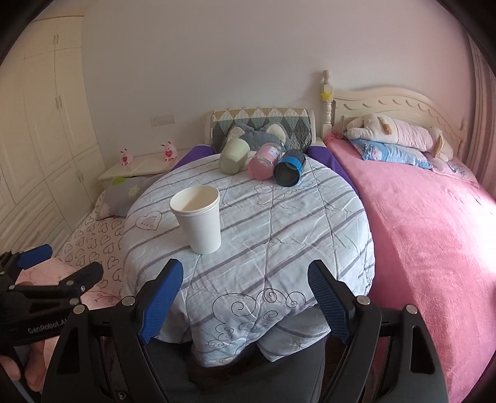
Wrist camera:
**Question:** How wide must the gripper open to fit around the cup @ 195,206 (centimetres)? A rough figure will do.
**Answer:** 6cm

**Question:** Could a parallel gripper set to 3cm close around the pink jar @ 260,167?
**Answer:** No

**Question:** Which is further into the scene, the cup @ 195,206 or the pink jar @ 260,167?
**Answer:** The pink jar

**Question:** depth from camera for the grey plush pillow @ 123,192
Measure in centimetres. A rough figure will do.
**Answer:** 114cm

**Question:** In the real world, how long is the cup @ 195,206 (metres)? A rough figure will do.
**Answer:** 0.11m

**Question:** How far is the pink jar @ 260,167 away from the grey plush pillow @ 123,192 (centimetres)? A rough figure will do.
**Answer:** 112cm

